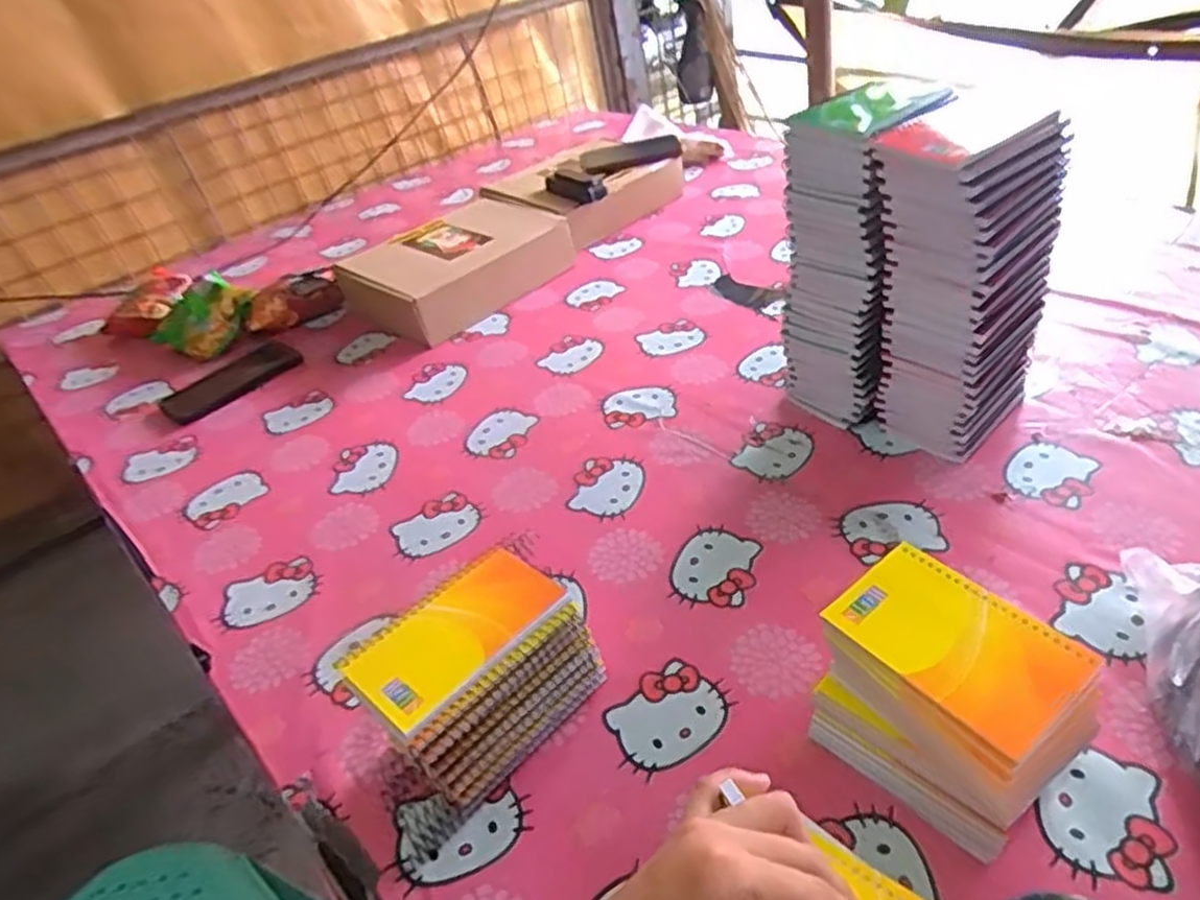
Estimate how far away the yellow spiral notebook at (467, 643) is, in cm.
50.7
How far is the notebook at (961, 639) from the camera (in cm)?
43.6
